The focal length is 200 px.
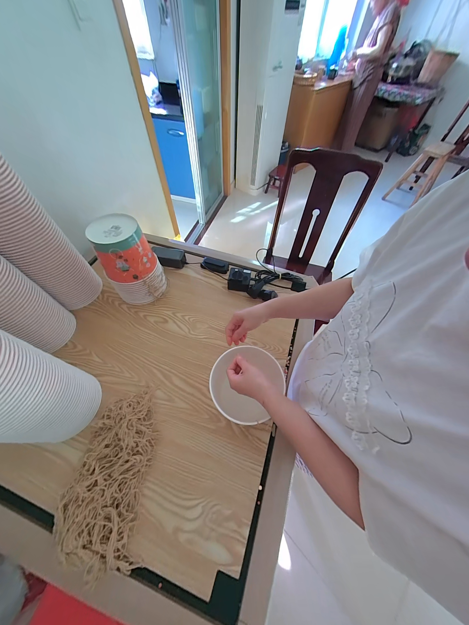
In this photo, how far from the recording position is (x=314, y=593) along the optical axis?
0.861m

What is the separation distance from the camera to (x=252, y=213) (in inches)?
91.82

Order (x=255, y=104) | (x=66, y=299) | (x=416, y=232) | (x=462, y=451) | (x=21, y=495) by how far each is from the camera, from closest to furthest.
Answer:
(x=462, y=451), (x=416, y=232), (x=21, y=495), (x=66, y=299), (x=255, y=104)

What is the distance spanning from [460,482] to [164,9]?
3.014 meters

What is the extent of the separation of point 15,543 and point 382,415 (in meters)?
0.717

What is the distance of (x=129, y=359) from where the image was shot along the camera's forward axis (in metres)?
0.592

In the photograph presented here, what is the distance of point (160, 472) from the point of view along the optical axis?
1.486ft

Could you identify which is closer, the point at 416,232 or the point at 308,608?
the point at 416,232

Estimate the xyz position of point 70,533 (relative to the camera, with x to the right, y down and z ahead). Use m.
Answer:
(-0.290, 0.391, 0.358)

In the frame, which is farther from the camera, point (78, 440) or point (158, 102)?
point (158, 102)

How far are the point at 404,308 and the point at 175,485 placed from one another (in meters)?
0.544

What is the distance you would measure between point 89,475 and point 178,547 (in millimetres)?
224

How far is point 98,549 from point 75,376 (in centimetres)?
32.4

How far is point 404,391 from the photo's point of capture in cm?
20.6

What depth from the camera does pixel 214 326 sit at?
661 mm

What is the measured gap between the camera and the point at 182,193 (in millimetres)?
2323

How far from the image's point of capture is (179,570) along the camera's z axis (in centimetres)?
37.9

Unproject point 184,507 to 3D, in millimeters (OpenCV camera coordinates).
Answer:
(-104, 408, 424)

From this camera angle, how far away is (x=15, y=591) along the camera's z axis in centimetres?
52.4

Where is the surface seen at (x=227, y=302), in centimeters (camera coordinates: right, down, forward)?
(-2.3, -3.5, 71.4)

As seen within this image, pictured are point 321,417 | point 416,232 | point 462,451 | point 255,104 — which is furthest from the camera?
point 255,104

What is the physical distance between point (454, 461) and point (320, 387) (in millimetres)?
183

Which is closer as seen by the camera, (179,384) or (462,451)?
(462,451)
